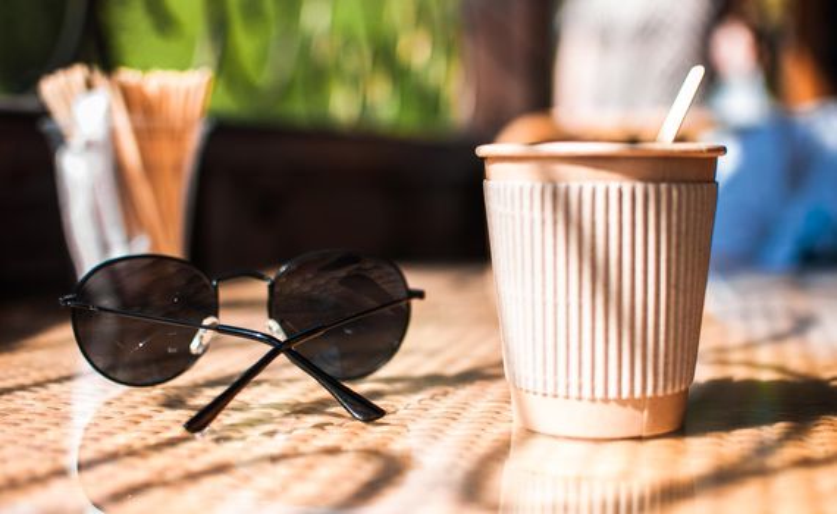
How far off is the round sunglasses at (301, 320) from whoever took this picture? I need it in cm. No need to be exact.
approximately 59 centimeters
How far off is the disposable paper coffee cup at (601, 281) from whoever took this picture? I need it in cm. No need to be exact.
approximately 49 centimeters
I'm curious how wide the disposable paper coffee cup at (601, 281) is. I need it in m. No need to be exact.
approximately 0.07 meters
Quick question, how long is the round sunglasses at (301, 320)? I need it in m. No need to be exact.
approximately 0.14 meters
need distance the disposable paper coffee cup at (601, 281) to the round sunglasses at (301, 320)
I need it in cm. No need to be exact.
approximately 15 centimeters
